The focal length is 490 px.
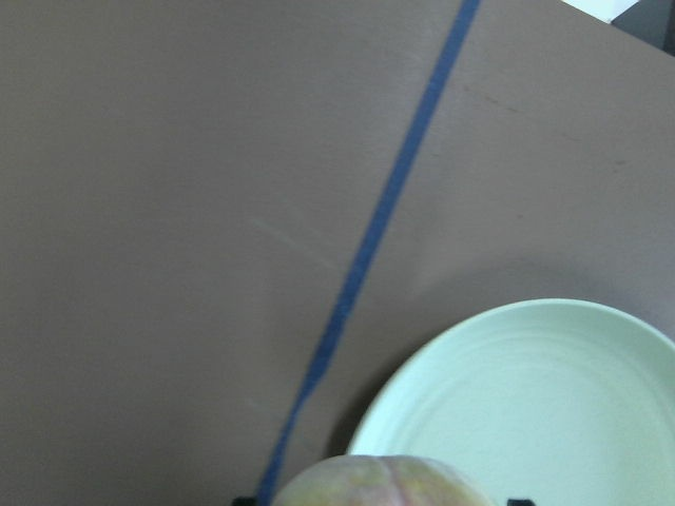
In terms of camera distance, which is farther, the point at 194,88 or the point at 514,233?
the point at 514,233

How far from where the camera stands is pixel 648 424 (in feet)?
0.853

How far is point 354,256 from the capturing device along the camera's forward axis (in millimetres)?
253

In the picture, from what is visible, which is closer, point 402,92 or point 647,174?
point 402,92

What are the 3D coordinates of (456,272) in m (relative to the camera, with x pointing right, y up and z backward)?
(0.063, -0.011, -0.261)

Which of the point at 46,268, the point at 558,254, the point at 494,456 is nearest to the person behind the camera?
the point at 46,268

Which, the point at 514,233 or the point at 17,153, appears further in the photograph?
the point at 514,233

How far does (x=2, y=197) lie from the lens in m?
0.228

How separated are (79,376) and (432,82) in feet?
0.764

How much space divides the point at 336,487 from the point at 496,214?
174 mm

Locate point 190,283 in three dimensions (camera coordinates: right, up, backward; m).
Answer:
(-0.073, -0.016, -0.239)

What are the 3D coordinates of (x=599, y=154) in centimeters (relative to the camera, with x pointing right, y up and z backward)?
(15.0, 5.6, -28.0)

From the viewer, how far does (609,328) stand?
0.249 m

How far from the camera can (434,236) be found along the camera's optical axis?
0.854 feet

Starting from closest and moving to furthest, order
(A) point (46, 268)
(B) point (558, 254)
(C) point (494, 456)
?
(A) point (46, 268)
(C) point (494, 456)
(B) point (558, 254)

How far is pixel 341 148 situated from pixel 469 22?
0.104 metres

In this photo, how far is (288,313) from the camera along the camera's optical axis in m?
0.245

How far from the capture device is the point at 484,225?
0.265 metres

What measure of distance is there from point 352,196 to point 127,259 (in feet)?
0.380

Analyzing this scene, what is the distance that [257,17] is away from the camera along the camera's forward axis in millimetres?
253

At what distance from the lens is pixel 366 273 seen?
0.253 metres

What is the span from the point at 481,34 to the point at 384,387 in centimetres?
20.1

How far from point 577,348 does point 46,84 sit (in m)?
0.298
